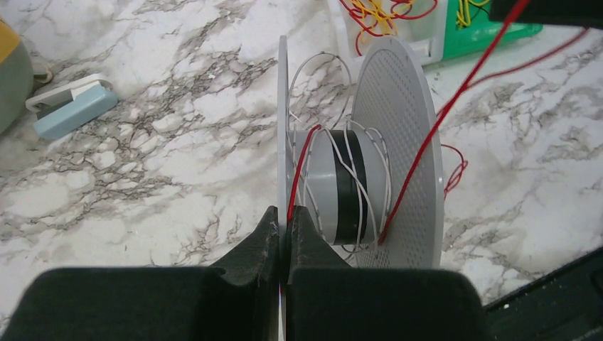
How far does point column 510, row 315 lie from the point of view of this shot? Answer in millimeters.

340 millimeters

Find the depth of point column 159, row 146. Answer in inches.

15.4 inches

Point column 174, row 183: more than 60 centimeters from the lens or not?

nope

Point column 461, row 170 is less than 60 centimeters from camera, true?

yep

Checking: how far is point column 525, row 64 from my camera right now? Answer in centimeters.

38.4 centimeters

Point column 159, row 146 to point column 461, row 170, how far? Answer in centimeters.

37.6 centimeters

